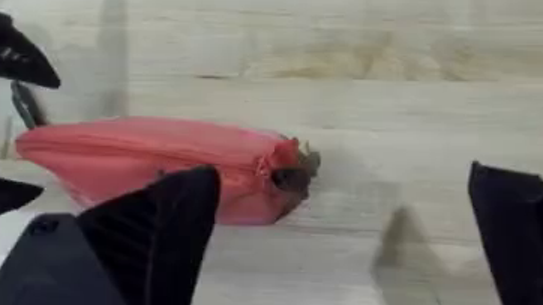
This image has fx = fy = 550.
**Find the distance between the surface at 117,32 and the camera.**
Roughly 57.2 cm

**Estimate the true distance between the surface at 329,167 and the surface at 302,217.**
Roughly 4.8 cm

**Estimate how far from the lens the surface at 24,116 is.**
Roughly 57.9 cm

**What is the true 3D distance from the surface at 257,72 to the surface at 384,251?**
Roughly 20.0 cm

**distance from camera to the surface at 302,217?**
Roughly 47.2 cm

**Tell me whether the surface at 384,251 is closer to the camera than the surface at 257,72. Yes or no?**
Yes

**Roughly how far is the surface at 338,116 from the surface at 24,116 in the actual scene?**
Roughly 31.7 cm

